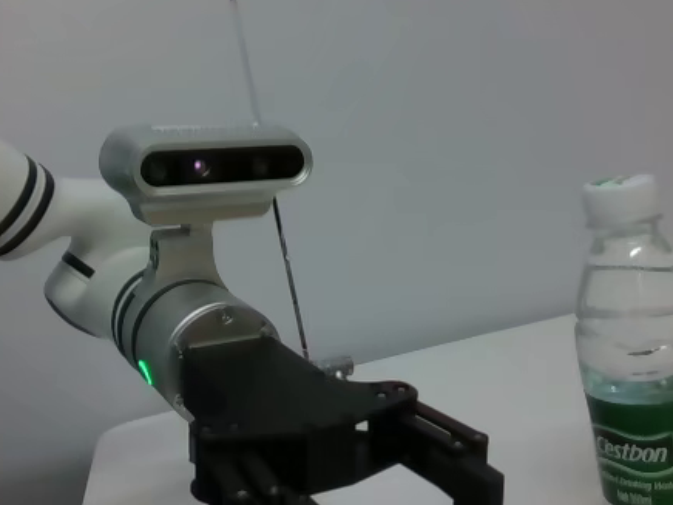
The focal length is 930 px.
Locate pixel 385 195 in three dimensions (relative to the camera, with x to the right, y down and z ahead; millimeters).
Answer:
(44, -52, 849)

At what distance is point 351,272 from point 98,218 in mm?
378

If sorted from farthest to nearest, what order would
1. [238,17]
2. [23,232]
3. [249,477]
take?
[238,17] → [23,232] → [249,477]

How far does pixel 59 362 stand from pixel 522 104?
47.2 cm

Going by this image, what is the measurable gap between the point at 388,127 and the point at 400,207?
74mm

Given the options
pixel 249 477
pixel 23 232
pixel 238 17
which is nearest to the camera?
pixel 249 477

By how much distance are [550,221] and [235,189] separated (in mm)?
518

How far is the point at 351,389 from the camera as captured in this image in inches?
14.44

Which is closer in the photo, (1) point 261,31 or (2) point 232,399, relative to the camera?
(2) point 232,399

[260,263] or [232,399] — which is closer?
[232,399]

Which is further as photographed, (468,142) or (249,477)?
(468,142)

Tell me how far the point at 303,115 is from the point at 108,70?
173mm

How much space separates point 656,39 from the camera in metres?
0.85

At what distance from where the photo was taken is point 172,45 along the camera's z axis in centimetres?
79.9

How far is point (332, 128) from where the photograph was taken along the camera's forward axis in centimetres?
83.2

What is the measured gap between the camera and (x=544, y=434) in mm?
624

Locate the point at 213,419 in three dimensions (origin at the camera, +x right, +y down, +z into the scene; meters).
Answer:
(-0.045, 0.061, 0.342)

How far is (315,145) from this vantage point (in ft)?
2.73

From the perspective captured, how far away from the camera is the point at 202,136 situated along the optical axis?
0.40m

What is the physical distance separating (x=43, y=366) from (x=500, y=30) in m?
0.50

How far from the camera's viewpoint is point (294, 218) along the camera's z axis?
842mm

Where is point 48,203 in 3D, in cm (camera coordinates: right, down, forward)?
(-15.4, -2.7, 49.8)

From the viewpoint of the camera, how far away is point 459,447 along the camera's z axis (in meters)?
0.35
